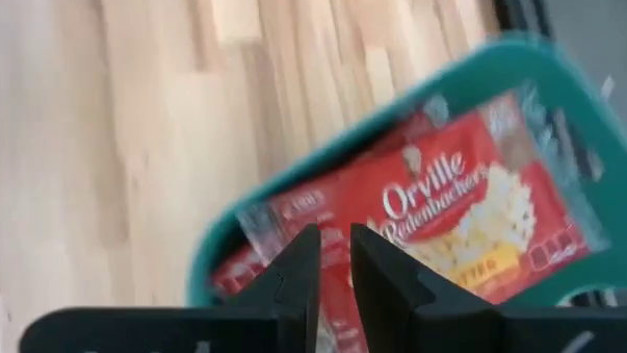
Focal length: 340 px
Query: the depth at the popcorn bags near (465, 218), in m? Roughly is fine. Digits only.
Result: 0.18
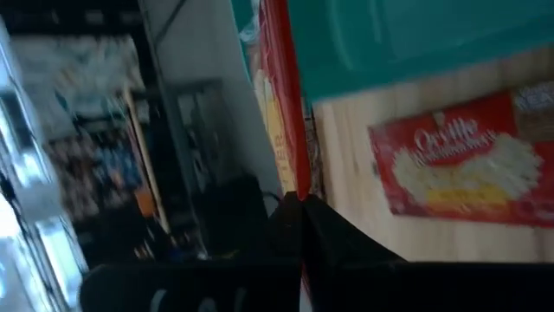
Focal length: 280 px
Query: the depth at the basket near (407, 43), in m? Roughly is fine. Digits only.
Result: 0.25
